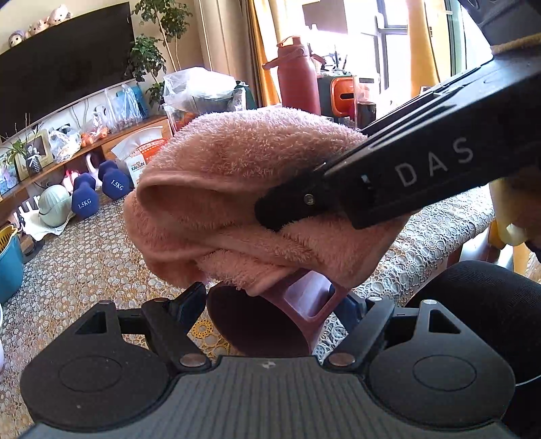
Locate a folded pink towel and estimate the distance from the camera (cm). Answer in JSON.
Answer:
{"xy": [243, 196], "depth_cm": 10.8}

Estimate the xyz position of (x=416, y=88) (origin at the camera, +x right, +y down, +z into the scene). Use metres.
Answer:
(0.639, -0.587, 0.831)

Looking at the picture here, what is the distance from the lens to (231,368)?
0.186 ft

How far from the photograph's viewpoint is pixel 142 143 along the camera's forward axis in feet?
1.594

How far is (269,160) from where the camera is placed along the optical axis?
0.100 metres

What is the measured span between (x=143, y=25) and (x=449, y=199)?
2.019 metres

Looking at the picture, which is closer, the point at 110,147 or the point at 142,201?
the point at 142,201

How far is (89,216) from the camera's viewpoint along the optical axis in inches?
16.47

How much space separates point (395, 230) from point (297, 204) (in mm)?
39

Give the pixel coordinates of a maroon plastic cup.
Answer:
(267,321)

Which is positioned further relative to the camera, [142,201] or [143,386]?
[142,201]

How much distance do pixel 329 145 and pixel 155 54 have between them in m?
1.842

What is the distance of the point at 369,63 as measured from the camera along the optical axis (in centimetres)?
217.9

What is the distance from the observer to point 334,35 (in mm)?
1754

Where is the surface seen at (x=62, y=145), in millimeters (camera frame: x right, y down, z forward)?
(-1251, -485, 1104)

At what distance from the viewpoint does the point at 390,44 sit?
2.088 metres

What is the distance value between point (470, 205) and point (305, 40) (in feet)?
1.757

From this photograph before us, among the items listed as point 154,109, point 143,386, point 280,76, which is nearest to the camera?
point 143,386

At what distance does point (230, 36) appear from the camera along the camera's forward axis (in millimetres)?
1391
